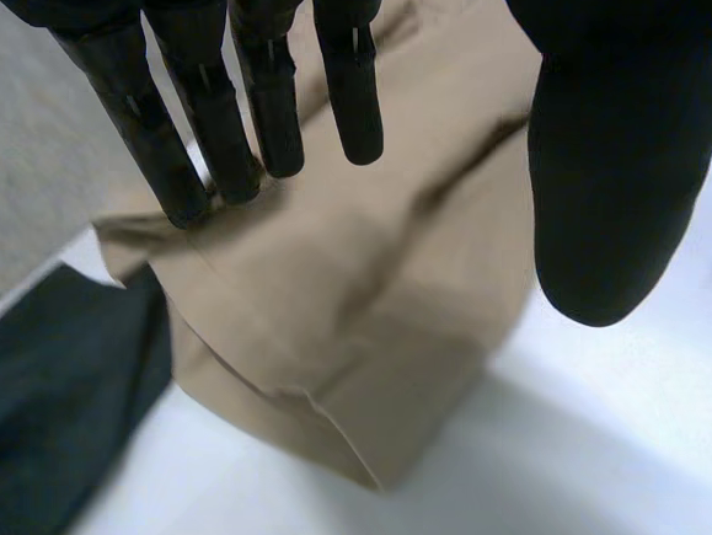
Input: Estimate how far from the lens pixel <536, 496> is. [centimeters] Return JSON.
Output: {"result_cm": 27.8}
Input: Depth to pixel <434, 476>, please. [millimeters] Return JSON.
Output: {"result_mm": 302}
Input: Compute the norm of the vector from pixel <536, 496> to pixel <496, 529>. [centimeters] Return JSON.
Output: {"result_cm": 3.0}
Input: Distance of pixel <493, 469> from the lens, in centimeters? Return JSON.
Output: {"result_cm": 29.5}
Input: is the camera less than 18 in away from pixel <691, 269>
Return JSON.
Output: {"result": true}
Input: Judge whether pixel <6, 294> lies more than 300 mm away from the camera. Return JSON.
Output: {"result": true}
